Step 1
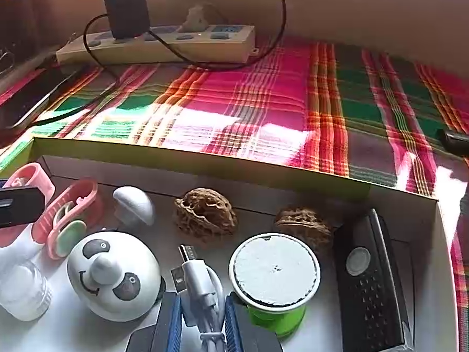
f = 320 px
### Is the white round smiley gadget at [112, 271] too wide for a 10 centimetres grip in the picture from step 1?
Nope.

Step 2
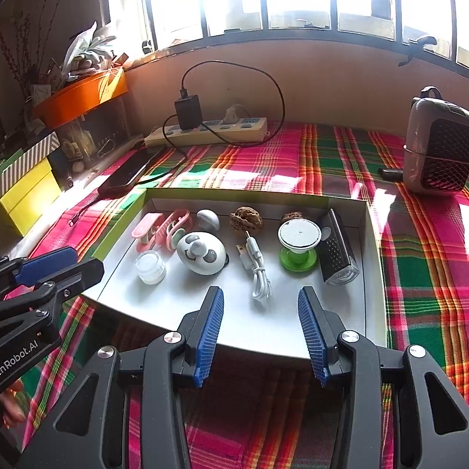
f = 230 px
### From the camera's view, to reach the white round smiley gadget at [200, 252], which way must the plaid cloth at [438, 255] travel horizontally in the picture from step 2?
Left.

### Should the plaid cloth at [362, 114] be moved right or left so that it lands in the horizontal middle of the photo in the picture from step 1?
Left.

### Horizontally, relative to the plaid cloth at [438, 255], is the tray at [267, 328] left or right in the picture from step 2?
Left.

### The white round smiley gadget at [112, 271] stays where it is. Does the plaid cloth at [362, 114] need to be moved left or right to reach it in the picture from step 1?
Left.

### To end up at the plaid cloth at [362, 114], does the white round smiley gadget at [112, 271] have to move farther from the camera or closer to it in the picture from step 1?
Farther.

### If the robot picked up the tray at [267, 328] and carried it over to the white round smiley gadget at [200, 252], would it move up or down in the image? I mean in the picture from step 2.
Up.

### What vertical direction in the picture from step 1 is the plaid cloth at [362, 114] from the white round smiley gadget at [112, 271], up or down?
Up.

